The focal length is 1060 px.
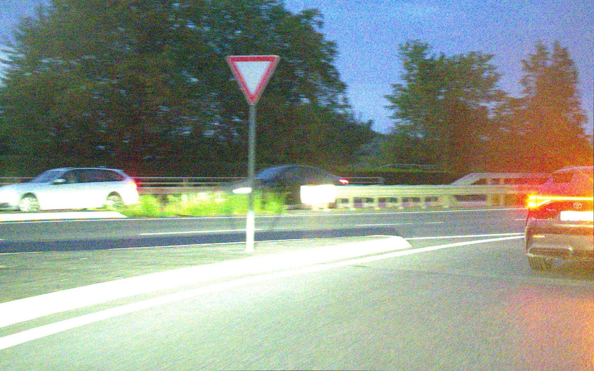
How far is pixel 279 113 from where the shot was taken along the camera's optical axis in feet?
183

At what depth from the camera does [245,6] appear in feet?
185

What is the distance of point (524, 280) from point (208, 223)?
1158 cm

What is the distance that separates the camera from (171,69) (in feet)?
164

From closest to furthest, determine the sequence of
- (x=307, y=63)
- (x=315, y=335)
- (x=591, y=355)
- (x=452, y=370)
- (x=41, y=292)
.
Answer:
(x=452, y=370)
(x=591, y=355)
(x=315, y=335)
(x=41, y=292)
(x=307, y=63)

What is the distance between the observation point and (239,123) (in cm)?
6025

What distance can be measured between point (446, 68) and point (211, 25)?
1047 inches

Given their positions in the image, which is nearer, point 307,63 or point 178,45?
point 178,45

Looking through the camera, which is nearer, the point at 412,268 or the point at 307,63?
the point at 412,268

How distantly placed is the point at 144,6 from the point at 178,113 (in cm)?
545

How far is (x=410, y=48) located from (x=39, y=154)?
3178cm

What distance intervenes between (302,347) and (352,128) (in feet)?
184

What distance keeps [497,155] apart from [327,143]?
21.5 m

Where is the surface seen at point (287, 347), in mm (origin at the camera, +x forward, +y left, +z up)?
(9065, 68, -1409)

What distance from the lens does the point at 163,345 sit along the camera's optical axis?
903 cm

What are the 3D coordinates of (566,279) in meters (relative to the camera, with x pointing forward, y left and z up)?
(15.11, -3.87, -1.38)

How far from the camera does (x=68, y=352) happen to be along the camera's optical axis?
8.52 m

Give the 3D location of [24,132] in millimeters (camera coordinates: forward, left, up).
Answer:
(47706, 12152, 2184)

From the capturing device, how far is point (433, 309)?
1176 centimetres

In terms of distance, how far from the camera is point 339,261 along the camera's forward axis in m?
16.5

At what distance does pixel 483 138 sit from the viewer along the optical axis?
249 ft

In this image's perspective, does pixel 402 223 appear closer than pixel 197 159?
Yes

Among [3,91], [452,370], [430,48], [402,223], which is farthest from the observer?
[430,48]
